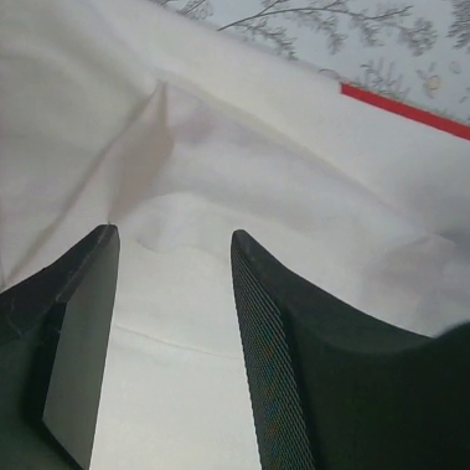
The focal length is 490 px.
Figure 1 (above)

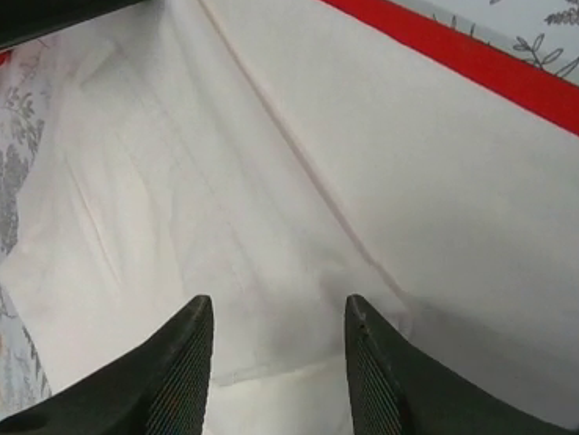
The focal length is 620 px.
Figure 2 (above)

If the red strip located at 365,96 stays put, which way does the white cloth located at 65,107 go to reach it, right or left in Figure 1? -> right
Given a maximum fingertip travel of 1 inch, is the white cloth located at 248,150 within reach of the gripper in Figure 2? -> no
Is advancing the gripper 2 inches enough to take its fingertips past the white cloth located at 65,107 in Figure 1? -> no
